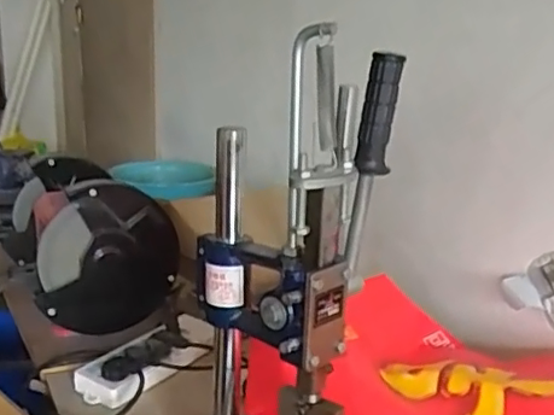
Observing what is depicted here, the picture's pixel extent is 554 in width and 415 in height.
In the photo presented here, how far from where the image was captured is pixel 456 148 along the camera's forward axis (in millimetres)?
1146

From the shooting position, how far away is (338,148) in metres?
0.55

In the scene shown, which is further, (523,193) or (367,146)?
(523,193)

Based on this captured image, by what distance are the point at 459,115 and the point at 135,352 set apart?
24.93 inches

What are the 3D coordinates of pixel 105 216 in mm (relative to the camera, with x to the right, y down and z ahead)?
(-253, 14, 980)

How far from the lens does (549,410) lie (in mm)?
651

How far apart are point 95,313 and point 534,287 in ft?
2.11

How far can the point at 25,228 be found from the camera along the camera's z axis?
1227 mm

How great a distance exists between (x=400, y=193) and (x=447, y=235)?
163 mm

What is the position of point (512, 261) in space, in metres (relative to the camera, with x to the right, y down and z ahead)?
(0.333, 0.078, 0.973)

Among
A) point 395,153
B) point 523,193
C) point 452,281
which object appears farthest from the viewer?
point 395,153

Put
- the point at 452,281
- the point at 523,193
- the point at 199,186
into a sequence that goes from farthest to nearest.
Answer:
the point at 199,186, the point at 452,281, the point at 523,193

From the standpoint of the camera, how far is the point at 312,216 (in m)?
0.55

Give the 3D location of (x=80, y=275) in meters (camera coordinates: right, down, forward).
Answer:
(-0.302, 0.105, 1.011)

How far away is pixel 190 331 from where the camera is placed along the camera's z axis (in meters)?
1.05

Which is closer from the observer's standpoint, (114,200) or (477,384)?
(477,384)

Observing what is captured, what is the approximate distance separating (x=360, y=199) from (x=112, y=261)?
520mm

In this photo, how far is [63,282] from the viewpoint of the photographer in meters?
1.00

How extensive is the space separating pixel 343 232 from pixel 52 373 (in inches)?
21.38

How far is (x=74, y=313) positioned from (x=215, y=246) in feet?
1.53

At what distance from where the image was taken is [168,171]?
78.35 inches

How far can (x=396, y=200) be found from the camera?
126.1 cm

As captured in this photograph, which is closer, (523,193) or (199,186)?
(523,193)
